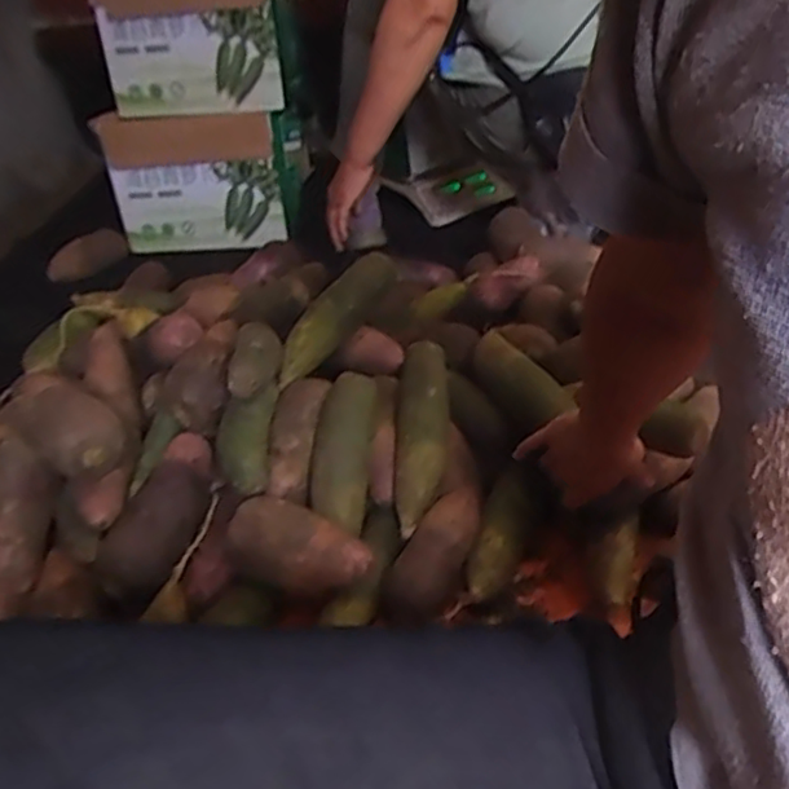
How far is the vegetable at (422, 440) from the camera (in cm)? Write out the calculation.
Endpoints: (417, 341), (410, 536)
Real size: about 21.1 cm
Apparent size = sqrt((417 - 410)^2 + (536 - 341)^2) = 195 px
Focal length: about 760 px
Depth = focal length * real size / apparent size = 760 * 21.1 / 195 = 82.2 cm
